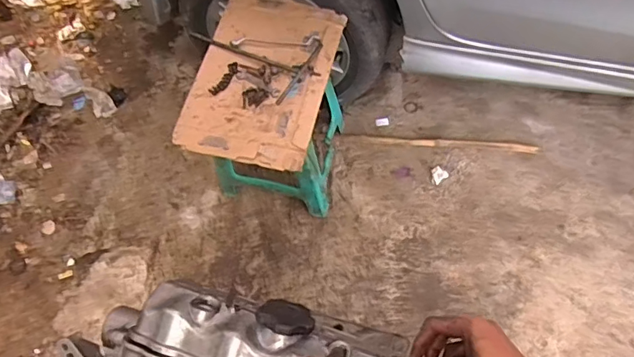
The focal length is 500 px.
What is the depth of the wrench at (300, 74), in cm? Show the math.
Opposite edges: (322, 43), (279, 104)
Physical span across the line of sight ≈ 16.2 cm
Span in the image = √((322 - 279)² + (104 - 43)²) = 75 px
Depth = focal length · physical span / span in the image = 500 · 16.2 / 75 = 108.0 cm
